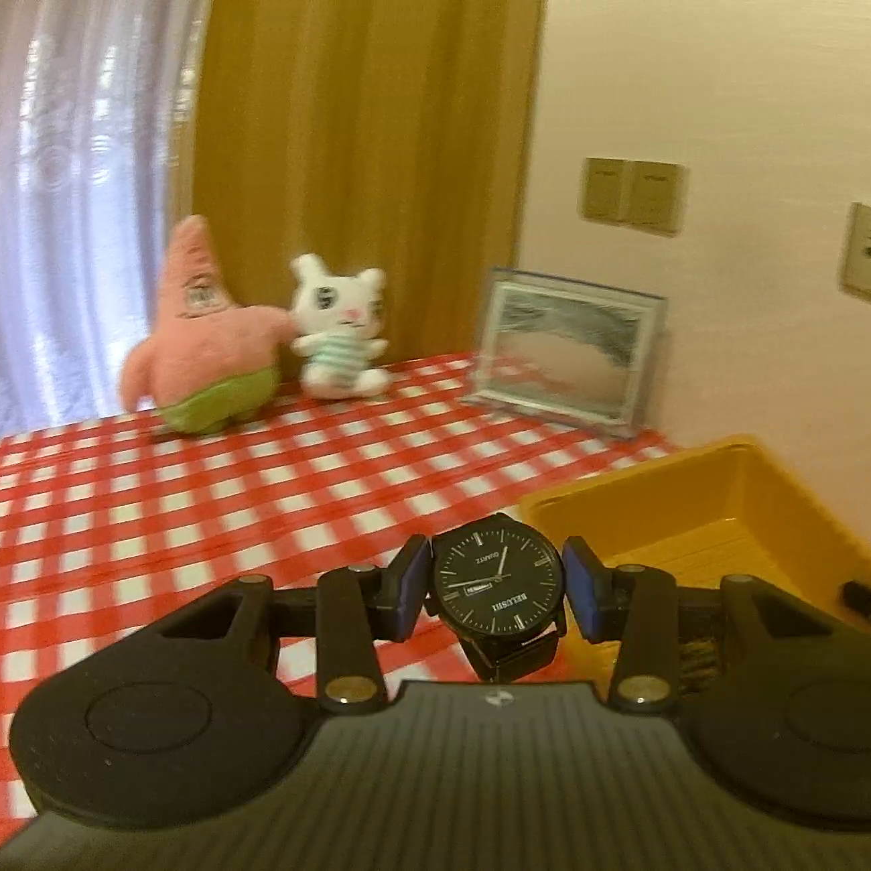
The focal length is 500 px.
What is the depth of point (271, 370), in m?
0.542
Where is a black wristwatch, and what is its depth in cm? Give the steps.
Location: (498, 573)
Edges: (443, 620), (562, 574)
Span in the image = √((562 - 443)² + (620 - 574)²) = 128 px
True span ≈ 3.2 cm
Depth = focal length · true span / span in the image = 500 · 3.2 / 128 = 12.5 cm
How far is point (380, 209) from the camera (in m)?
0.630
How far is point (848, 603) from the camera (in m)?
0.252
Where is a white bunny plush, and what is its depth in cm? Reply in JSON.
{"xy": [338, 313], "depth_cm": 57.2}
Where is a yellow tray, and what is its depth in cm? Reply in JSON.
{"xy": [710, 512], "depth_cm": 39.5}
